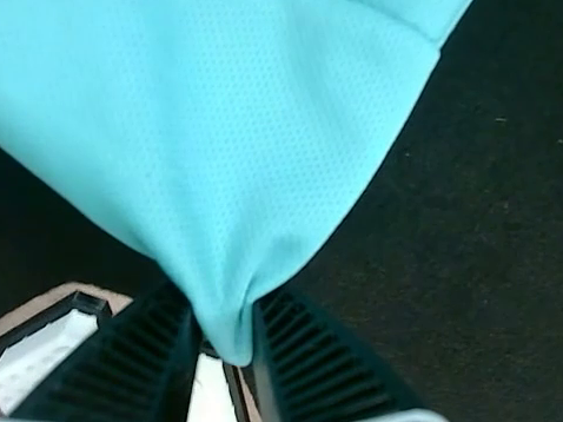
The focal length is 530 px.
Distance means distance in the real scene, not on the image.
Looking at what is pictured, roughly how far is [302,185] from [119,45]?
5.4 centimetres

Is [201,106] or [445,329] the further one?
[445,329]

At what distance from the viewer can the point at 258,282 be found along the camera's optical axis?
123 millimetres

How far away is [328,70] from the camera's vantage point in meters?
0.128

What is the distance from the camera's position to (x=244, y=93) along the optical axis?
0.127 metres

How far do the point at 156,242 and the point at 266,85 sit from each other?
4.6 cm

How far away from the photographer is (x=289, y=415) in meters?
0.087

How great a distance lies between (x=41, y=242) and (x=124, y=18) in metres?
0.110

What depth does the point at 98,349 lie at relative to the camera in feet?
0.318

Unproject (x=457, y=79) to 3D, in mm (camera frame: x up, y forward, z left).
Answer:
(38, 158, -51)

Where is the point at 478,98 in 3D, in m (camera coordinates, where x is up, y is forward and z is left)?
(0.033, 0.161, -0.058)

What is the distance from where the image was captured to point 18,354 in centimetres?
22.3

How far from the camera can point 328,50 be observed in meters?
0.128

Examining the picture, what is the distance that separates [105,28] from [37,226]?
10.1 centimetres

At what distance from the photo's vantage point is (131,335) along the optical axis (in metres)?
0.102

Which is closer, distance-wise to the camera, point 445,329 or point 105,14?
point 105,14

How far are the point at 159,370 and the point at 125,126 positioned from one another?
0.190ft

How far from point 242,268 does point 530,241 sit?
0.374ft

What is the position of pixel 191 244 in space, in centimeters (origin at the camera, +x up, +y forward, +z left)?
(-0.8, 12.3, 2.1)

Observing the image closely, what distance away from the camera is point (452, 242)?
0.191 metres

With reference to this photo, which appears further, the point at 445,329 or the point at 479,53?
the point at 445,329
